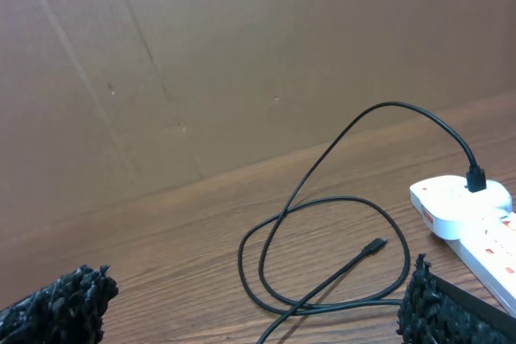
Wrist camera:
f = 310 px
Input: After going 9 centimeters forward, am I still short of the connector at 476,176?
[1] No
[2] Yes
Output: 2
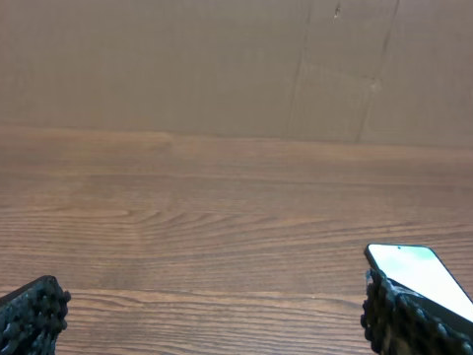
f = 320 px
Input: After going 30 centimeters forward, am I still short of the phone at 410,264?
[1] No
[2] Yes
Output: 1
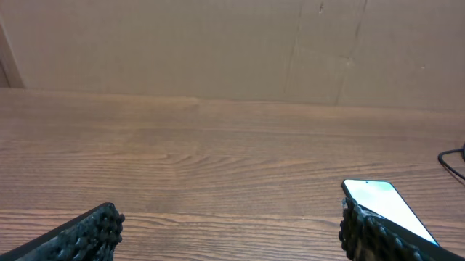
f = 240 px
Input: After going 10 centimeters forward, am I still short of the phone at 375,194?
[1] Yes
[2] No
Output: 1
